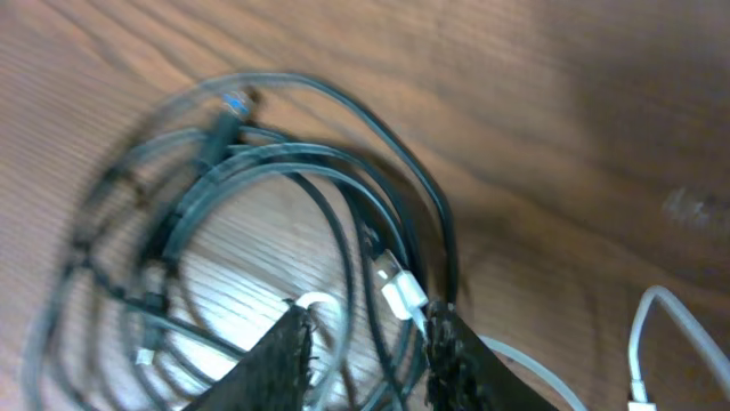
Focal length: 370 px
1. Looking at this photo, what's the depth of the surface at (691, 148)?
16.5 cm.
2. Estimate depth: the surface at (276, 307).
17.9 cm.
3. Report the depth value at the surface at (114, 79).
20.5 cm.
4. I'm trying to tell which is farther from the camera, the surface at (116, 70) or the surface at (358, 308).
The surface at (116, 70).
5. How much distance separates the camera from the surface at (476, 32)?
18.3 cm.
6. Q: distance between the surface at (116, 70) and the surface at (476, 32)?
19.6 cm.
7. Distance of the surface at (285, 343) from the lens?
8.1 cm.
